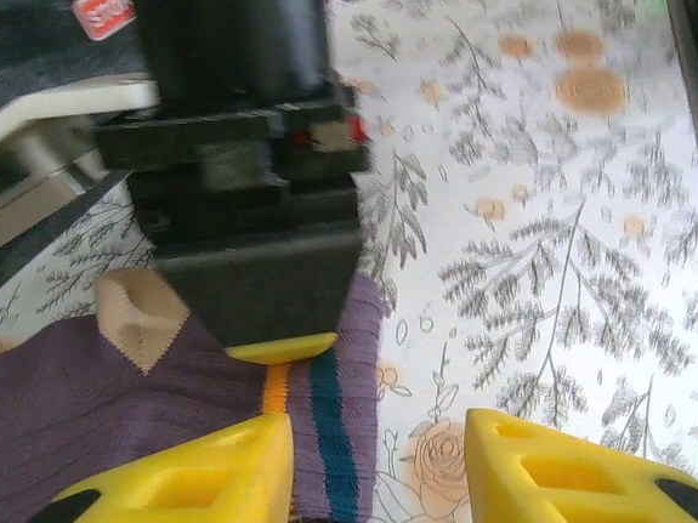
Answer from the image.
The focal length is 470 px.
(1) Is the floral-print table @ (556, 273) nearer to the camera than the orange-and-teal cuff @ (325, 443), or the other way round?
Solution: The orange-and-teal cuff.
